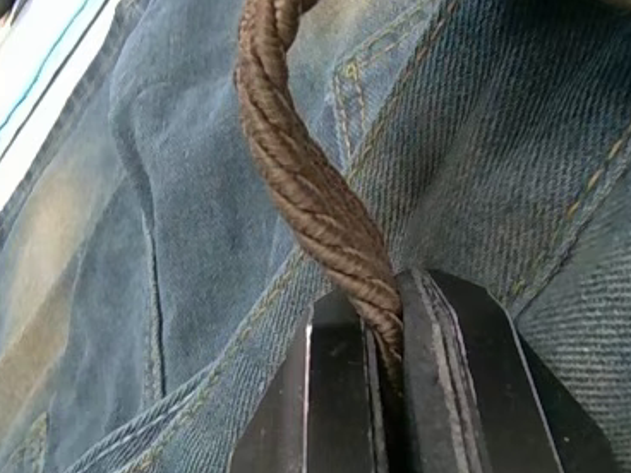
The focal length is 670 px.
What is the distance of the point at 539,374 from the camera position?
6.8cm

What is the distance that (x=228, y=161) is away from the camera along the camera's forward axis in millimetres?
187

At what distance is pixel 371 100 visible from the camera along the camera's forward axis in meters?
0.14

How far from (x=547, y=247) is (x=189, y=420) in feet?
0.25

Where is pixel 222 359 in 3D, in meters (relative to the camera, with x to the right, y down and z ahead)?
(-0.019, 0.025, 0.136)

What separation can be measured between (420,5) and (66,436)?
189mm

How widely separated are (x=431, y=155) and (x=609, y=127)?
31 mm

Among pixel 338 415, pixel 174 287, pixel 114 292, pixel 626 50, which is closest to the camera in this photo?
pixel 338 415

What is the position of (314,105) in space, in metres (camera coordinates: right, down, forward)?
(0.000, -0.032, 0.165)

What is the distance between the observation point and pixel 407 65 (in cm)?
11.5

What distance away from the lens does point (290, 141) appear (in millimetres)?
81

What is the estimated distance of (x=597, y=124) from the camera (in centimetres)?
9.2

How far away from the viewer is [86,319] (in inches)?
10.26

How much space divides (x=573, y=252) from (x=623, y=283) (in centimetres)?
1.2

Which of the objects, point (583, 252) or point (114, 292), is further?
point (114, 292)

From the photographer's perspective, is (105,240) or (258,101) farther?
(105,240)

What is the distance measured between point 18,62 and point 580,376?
1.860 feet

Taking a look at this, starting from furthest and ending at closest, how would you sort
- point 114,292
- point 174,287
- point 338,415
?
point 114,292
point 174,287
point 338,415

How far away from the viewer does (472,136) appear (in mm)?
108

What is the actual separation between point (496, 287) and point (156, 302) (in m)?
0.12

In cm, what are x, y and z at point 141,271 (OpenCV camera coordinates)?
(-5.7, 1.2, 22.5)

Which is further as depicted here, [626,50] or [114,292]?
[114,292]

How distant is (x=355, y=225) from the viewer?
85 mm
